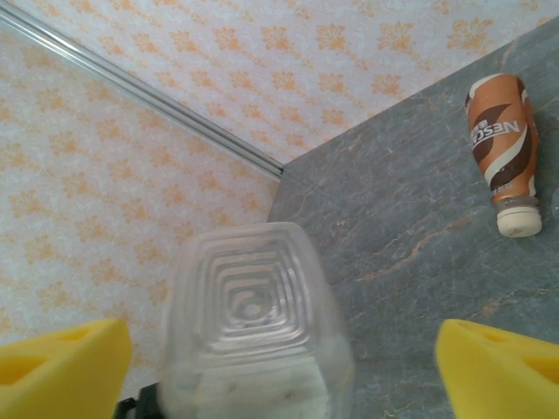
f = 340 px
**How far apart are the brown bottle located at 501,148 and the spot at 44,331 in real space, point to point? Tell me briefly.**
From the brown bottle located at 501,148 to the spot at 44,331 it is 77.9 cm.

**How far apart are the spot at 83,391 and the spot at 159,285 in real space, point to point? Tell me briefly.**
From the spot at 83,391 to the spot at 159,285 it is 72.7 cm.

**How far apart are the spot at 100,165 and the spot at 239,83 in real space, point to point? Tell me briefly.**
From the spot at 100,165 to the spot at 239,83 it is 34.9 cm.

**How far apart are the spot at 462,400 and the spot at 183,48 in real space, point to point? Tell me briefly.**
From the spot at 462,400 to the spot at 183,48 it is 70.0 cm.

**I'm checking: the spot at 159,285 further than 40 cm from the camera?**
Yes

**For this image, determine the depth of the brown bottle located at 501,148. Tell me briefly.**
In this image, the depth of the brown bottle located at 501,148 is roughly 31.5 cm.

